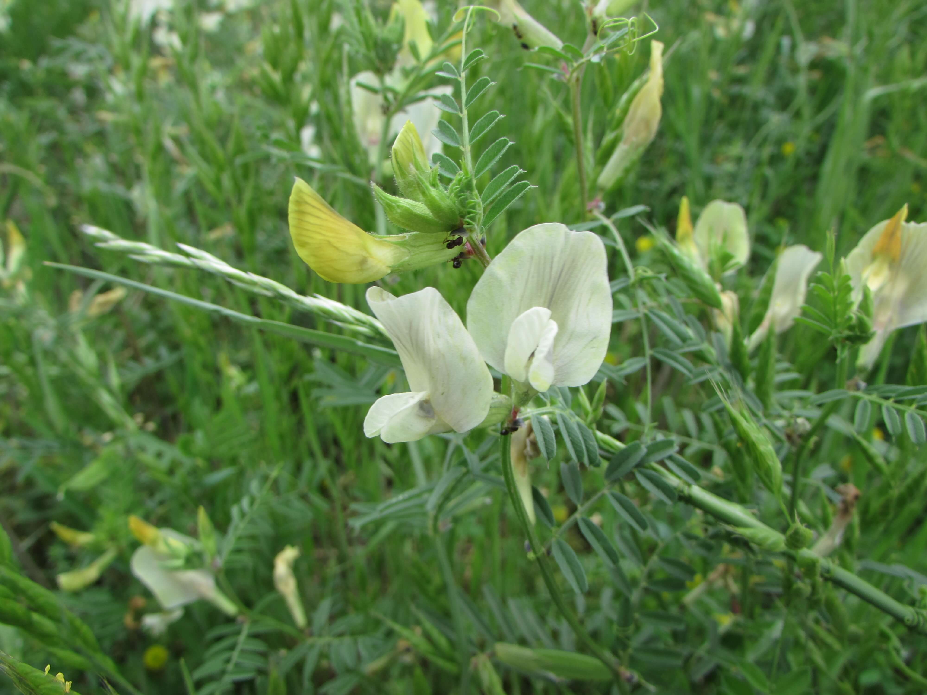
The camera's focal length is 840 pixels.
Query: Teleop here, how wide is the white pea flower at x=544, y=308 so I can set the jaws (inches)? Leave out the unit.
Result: 0.8
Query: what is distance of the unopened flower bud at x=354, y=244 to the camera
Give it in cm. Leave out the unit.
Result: 12.1
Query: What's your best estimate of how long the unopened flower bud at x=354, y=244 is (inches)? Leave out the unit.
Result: 0.9
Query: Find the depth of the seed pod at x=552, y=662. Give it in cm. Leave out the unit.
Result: 17.1
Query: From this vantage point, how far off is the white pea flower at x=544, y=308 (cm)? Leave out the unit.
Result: 12.1
